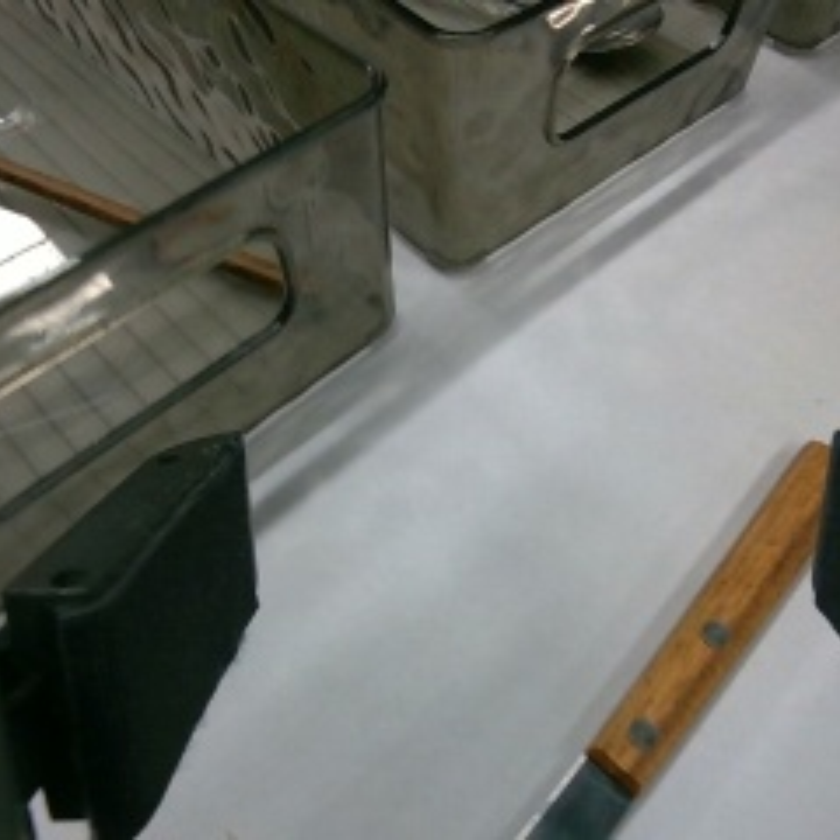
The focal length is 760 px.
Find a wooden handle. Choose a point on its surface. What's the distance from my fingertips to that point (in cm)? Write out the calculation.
Where the fingertips would meet: at (539, 471), depth: about 11.4 cm
Wooden handle: at (708, 638), depth: about 16.3 cm
Forward = object depth - fingertip depth = 16.3 - 11.4 = 4.9 cm
Right of the fingertips: about 4.1 cm
Down from the fingertips: about 3.9 cm
Total distance = sqrt(forward^2 + right^2 + down^2) = sqrt(4.9^2 + 4.1^2 + 3.9^2) = 7.5 cm
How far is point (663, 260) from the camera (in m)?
0.236
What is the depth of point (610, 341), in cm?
21.9
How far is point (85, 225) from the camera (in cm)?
23.3
